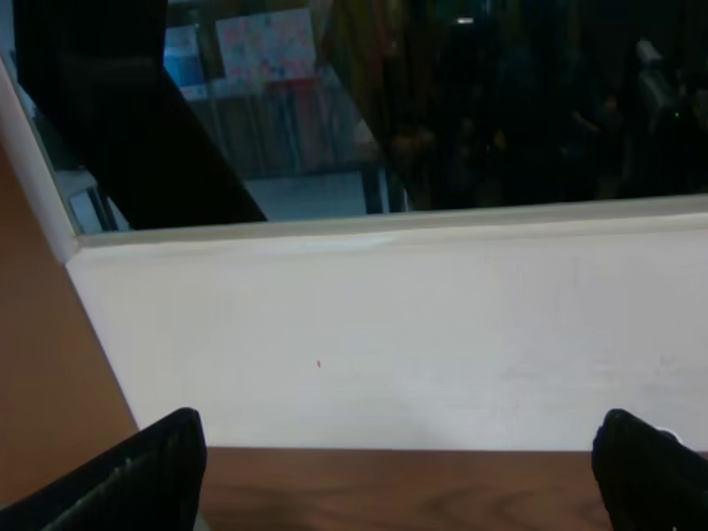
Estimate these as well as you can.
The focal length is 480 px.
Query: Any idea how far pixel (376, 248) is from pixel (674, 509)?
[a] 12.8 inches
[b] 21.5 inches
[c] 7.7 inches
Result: b
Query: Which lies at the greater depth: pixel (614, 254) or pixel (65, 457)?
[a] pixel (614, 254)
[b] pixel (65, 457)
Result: b
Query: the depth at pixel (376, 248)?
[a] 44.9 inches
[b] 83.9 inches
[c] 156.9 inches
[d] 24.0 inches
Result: d
